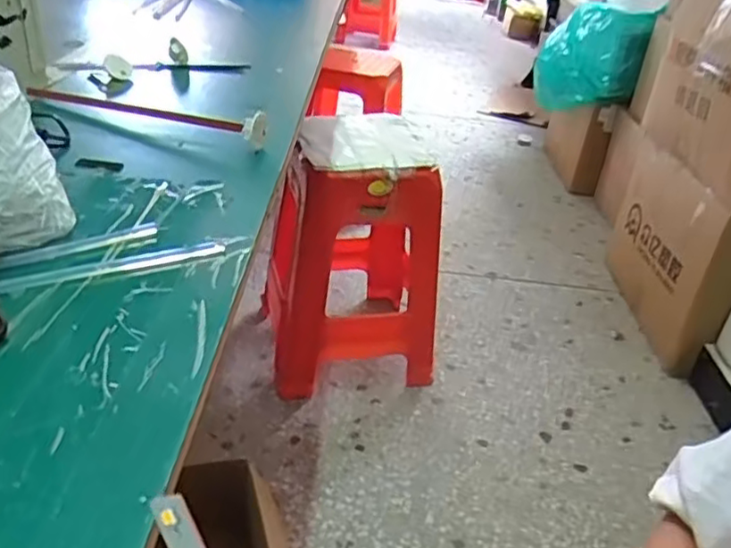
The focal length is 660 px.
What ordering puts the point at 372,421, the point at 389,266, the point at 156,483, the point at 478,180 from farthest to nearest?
the point at 478,180 → the point at 389,266 → the point at 372,421 → the point at 156,483

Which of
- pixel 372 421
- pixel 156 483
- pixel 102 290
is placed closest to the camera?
pixel 156 483

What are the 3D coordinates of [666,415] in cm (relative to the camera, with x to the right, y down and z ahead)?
(69.4, 32.7, 153.6)

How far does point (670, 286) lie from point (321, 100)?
4.716 feet

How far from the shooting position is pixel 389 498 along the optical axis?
127.3 centimetres

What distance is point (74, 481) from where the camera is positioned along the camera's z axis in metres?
0.324

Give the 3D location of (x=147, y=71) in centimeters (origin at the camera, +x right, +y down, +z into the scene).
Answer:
(-30.5, -28.3, 92.0)

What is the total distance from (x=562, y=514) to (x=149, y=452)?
1.121 metres

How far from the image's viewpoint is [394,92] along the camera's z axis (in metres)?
2.343

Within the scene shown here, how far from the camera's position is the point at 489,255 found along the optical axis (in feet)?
7.101

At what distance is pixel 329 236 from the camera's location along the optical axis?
1.348 meters

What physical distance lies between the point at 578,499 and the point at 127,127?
1.091m

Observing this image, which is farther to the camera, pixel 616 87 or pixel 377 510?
pixel 616 87

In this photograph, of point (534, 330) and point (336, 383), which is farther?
point (534, 330)

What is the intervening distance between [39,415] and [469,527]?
1021 mm

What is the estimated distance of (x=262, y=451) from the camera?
134.4 cm

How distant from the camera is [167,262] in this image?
0.496m

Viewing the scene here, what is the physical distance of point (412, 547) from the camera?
1177 millimetres

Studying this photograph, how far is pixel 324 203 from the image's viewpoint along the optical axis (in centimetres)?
130.8

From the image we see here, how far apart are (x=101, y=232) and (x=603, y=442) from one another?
1240mm

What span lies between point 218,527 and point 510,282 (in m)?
1.266

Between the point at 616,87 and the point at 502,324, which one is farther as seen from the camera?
the point at 616,87

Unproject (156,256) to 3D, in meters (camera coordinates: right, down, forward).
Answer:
(-0.161, -0.013, 0.504)
